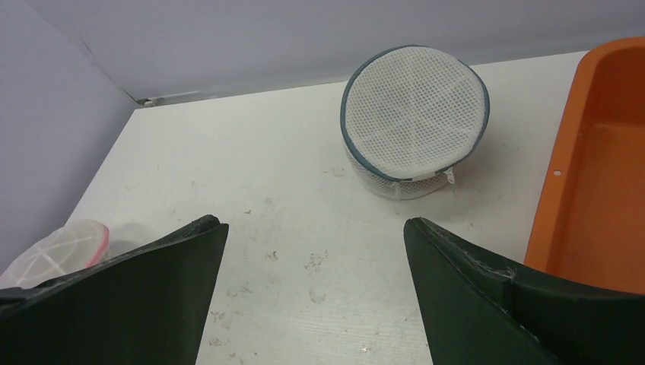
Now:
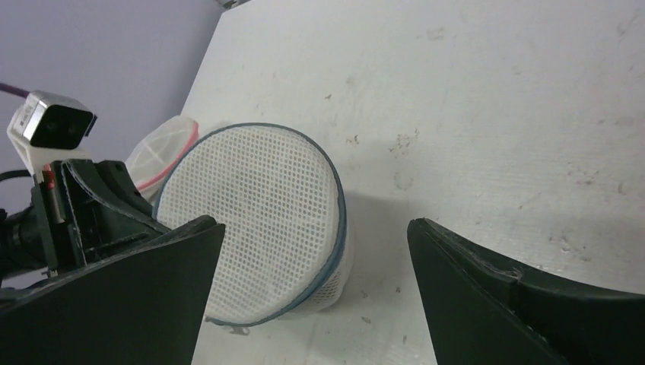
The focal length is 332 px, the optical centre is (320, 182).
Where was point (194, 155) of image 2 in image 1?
hidden
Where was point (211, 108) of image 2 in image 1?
[118, 206]
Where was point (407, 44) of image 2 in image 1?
[316, 176]
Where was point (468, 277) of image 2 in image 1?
on the gripper
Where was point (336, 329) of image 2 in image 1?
out of view
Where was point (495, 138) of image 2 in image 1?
[385, 262]
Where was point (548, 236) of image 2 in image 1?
[426, 342]
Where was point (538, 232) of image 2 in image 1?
[419, 340]
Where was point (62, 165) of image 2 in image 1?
moved
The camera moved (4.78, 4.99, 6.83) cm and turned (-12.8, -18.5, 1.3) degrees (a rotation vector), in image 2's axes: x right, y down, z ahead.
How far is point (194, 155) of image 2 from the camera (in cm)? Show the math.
In image 1: hidden, so can't triangulate
Depth ≈ 27.0 cm
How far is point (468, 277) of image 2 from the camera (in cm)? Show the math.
In image 1: it moves with the camera, so can't triangulate
Depth ≈ 9.2 cm
